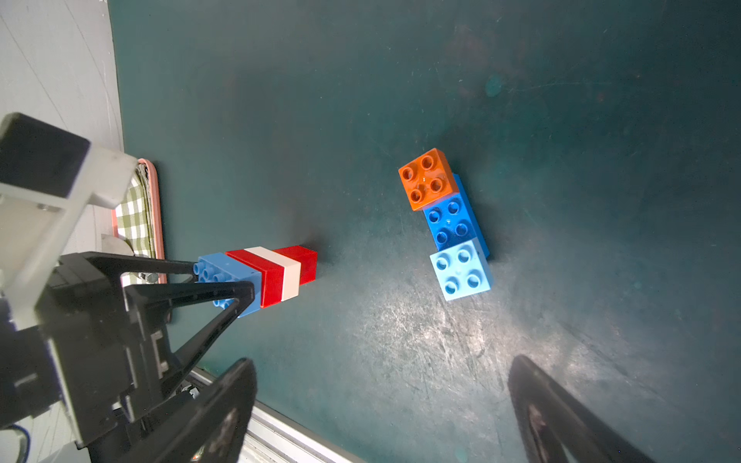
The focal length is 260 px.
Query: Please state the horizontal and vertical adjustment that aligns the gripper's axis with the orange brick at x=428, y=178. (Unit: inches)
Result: 1.5 in right and 1.4 in up
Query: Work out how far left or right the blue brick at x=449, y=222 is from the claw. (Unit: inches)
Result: 2.2 in right
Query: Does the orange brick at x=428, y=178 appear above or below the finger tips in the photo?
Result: Above
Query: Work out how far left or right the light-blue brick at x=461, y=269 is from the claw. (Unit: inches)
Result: 2.3 in right
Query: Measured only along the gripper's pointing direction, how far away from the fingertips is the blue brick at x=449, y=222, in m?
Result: 0.116 m
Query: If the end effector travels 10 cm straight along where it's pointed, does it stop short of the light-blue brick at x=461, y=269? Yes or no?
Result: No
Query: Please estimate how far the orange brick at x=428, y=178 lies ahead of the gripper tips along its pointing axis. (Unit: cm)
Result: 11.7 cm
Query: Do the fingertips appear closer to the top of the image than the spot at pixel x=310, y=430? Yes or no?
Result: Yes
